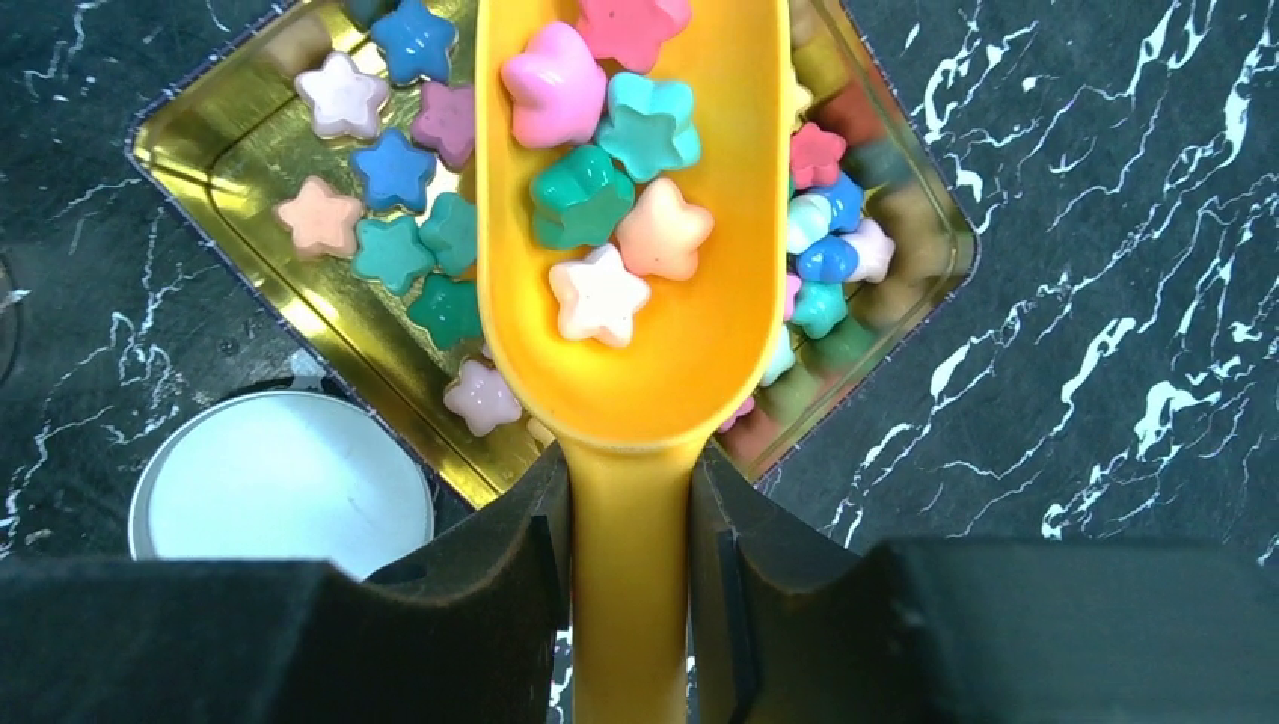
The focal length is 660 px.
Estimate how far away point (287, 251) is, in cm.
19.3
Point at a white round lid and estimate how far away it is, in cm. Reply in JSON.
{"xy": [281, 478], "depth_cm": 20.5}
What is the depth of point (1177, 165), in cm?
29.5
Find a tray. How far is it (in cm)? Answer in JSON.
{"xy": [223, 147], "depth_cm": 18.1}
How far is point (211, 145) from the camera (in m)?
0.17
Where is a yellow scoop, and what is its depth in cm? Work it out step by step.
Position in the image: (632, 403)
Edge pixels: (496, 362), (765, 362)
Size in pixels = 765 - 496 = 269 px
Actual size: about 5.1 cm
Depth = focal length * actual size / size in pixels = 660 * 5.1 / 269 = 12.5 cm
